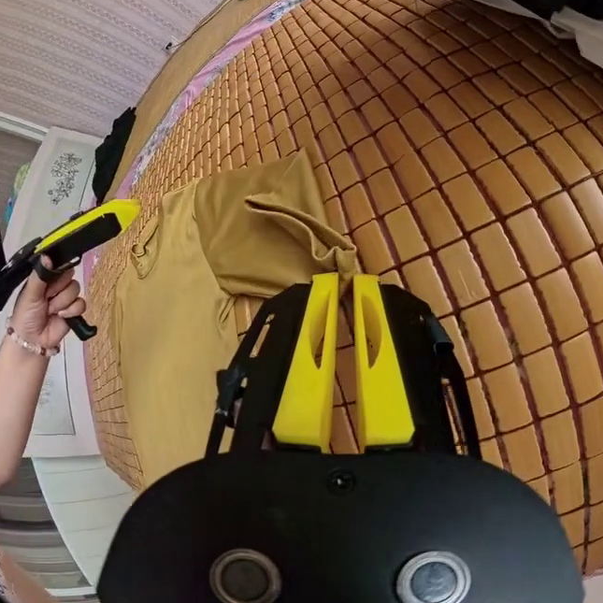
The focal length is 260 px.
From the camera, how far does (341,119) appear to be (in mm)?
174

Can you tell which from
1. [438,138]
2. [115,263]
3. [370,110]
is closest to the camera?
[438,138]

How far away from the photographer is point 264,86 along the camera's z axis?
0.824 feet

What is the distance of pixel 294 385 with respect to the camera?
7.3 centimetres

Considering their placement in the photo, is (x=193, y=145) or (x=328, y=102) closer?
(x=328, y=102)

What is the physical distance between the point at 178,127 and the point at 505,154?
0.544 m

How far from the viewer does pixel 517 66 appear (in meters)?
0.086

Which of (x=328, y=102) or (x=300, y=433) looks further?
(x=328, y=102)

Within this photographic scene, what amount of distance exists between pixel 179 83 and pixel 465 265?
2.684 ft

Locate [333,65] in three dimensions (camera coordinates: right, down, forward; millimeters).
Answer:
(22, -225, 186)

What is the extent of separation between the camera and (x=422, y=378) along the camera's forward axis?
69mm

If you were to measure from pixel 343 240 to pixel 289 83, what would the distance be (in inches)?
8.47

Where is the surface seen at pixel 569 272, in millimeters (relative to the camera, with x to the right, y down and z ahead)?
(126, -10, 80)

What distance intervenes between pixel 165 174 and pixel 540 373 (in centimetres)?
54.5

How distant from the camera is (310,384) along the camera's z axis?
0.073 m

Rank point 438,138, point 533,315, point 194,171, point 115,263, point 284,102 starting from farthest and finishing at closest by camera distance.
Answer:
point 115,263 → point 194,171 → point 284,102 → point 438,138 → point 533,315

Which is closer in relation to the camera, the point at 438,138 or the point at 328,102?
the point at 438,138

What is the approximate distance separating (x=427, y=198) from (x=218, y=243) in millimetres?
193

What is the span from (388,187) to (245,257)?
0.418ft

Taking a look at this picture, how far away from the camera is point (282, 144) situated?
214mm

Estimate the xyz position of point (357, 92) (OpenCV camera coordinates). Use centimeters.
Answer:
(4.0, -17.0, 16.7)

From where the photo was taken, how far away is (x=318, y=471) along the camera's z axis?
0.049 metres

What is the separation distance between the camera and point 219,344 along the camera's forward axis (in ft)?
0.782
